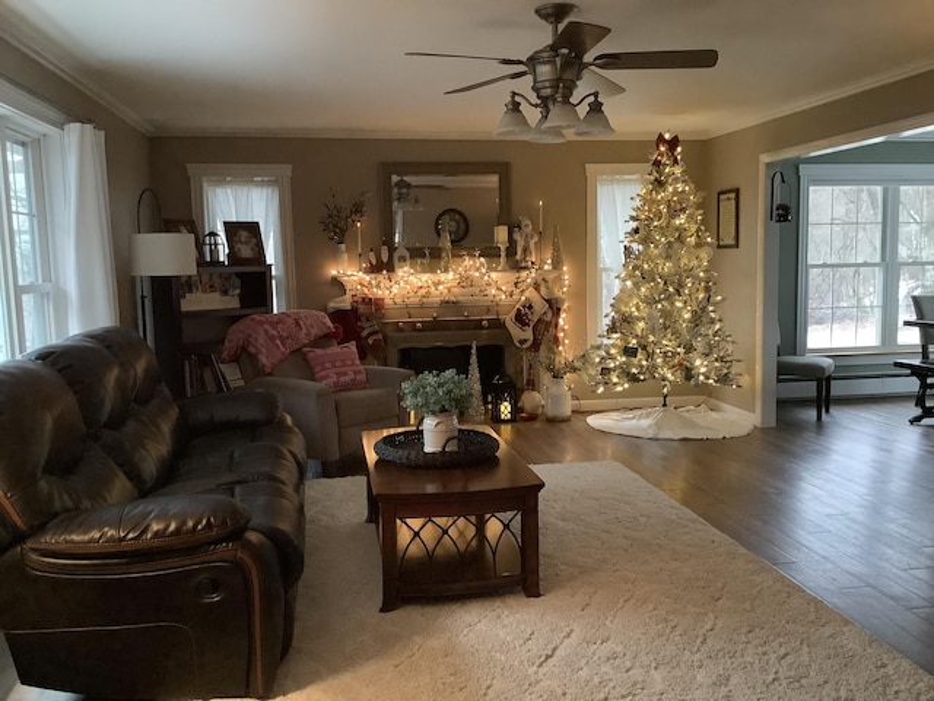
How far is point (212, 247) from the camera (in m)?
6.086
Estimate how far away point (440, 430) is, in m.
3.352
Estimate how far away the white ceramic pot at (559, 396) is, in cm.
653.3
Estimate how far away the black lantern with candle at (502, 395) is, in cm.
650.0
